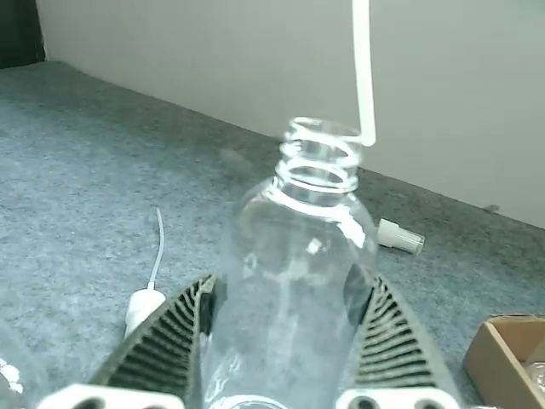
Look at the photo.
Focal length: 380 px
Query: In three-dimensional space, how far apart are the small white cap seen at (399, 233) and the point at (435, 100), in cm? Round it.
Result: 16 centimeters
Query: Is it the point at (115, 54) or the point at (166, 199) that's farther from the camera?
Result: The point at (115, 54)
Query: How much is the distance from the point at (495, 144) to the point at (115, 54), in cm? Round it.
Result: 54 centimeters
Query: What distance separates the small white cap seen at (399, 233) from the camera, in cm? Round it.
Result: 34 centimeters
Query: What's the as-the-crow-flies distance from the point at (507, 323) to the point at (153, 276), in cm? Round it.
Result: 24 centimeters
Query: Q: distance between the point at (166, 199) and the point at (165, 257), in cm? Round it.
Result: 8 centimeters
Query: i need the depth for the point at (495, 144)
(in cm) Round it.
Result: 40 centimeters
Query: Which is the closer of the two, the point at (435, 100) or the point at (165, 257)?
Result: The point at (165, 257)
